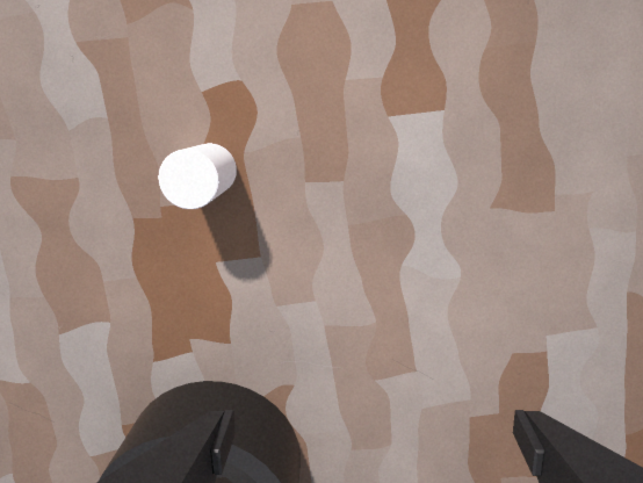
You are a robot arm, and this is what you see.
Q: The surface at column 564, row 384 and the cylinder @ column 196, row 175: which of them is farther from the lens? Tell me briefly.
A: Looks like the surface at column 564, row 384.
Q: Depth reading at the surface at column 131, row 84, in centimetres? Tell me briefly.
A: Somewhere near 24.1 cm.
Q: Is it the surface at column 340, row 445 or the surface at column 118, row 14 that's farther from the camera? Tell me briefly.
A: That's the surface at column 340, row 445.
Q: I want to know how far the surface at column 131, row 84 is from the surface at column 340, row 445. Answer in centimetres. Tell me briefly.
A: Straight line: 21.1 cm.
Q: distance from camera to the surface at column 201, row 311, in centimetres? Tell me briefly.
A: The depth is 26.7 cm.
